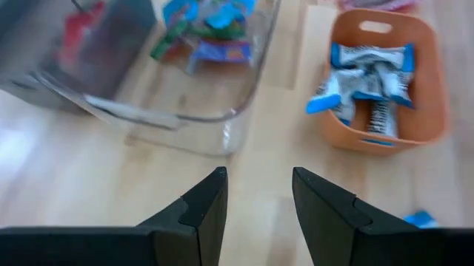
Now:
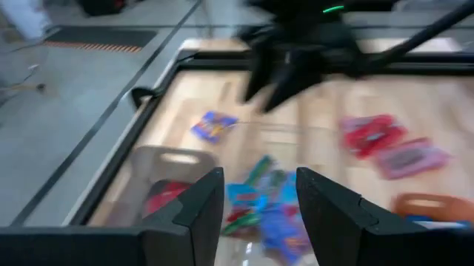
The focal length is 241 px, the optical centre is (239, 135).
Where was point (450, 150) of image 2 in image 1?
out of view
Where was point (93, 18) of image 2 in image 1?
out of view
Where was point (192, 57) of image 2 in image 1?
out of view
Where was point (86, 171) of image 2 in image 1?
hidden
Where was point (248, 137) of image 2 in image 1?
out of view
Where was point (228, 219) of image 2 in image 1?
[158, 38]
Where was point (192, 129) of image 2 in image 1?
out of view
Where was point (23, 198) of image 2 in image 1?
out of view
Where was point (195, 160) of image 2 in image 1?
out of view
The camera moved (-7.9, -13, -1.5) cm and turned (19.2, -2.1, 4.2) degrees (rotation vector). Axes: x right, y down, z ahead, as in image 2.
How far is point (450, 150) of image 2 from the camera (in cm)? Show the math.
In image 1: out of view, so can't triangulate
Estimated depth ≈ 40.9 cm
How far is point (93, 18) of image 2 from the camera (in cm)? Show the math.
In image 1: out of view, so can't triangulate
Estimated depth ≈ 344.8 cm
